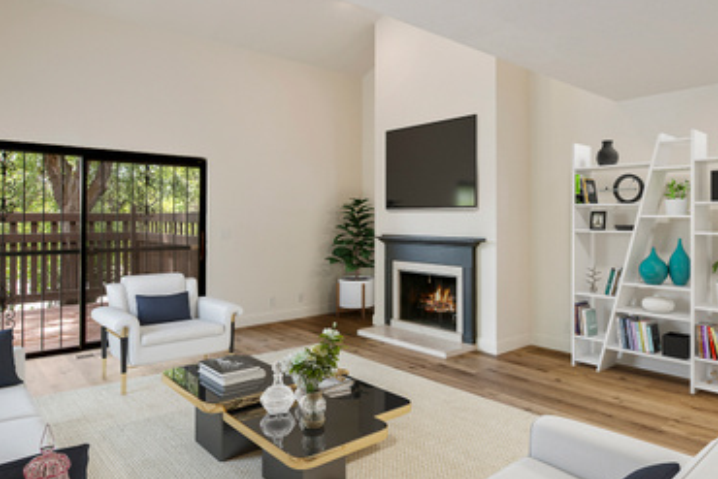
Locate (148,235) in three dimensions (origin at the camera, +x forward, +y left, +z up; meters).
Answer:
(5.66, 2.18, 0.06)

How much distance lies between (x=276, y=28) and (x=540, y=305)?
413 centimetres

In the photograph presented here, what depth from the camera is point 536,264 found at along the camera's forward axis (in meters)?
5.12

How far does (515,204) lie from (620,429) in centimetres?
242

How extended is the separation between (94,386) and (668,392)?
14.1 feet

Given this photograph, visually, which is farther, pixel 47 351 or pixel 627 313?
pixel 47 351

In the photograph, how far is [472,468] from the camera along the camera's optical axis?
2692 mm

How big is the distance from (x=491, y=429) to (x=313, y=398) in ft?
4.03

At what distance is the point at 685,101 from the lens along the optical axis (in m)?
3.98

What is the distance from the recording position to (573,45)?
2978 mm

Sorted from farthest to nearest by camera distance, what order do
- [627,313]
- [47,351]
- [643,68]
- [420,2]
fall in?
1. [47,351]
2. [627,313]
3. [643,68]
4. [420,2]

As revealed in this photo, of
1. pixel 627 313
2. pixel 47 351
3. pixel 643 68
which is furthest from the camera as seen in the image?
pixel 47 351

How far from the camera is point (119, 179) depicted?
5.43m

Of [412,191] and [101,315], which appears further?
[412,191]

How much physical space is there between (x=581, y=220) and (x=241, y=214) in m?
3.74

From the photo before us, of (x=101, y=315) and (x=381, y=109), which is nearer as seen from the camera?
(x=101, y=315)

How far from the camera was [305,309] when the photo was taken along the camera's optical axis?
6794 mm

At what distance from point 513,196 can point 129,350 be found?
11.6 ft

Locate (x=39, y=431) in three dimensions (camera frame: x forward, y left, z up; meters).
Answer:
(2.46, 1.39, -0.84)

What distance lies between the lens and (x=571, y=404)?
353 cm

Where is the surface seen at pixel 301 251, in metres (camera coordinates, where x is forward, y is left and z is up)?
(6.69, 0.69, -0.13)

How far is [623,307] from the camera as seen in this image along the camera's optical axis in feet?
13.8

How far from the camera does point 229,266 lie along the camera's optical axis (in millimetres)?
6107
